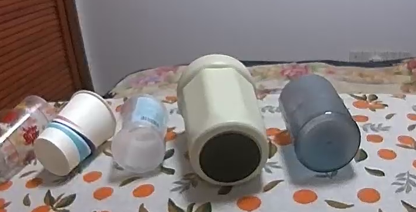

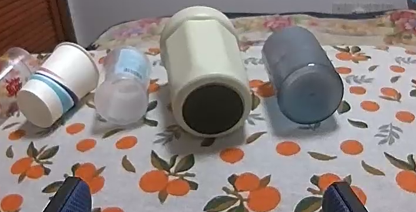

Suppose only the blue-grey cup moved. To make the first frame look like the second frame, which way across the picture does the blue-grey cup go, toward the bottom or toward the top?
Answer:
toward the top
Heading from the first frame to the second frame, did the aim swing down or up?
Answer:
down
